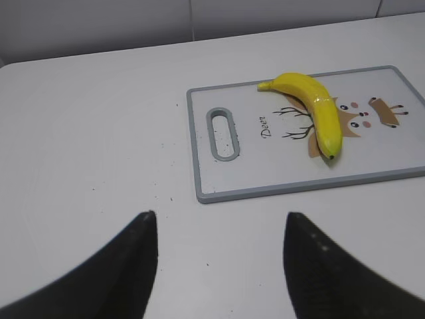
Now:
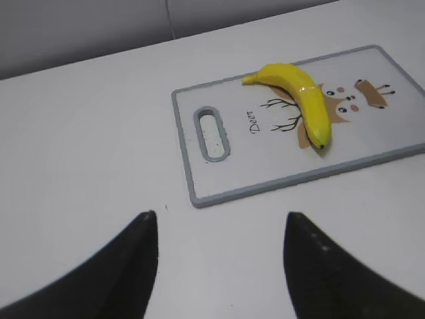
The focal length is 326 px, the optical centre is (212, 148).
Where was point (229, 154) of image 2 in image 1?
[238, 155]
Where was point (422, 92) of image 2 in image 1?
out of view
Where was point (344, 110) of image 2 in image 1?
[356, 125]
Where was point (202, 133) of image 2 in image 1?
[214, 133]
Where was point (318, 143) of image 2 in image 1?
[328, 153]
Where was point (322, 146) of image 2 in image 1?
[332, 157]
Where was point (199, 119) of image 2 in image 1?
[212, 119]
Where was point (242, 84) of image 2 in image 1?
[257, 89]
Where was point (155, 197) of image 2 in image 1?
[161, 189]
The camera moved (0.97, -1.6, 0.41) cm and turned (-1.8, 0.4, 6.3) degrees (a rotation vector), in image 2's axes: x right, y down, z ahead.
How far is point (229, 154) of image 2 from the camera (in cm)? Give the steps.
Match in image 1: (238, 155)
Lens distortion: small
Corrected for the turn = (238, 155) rotated by (1.8, -0.4, -6.3) degrees = (236, 142)
Disparity in y = 142 - 154 = -12 px
Pixels from centre = 142 - 148 = -6 px
Depth = (focal length * move down - pixels from centre * move ahead) / disparity = (326 * (-1.6) - (-6) * 0.41) / (-12) = (-521.6 - (-2.46)) / (-12) = -519.14 / (-12) = 43.3 cm
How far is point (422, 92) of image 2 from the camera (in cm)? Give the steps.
Match in image 1: out of view, so can't triangulate
Estimated depth ≈ 47.8 cm
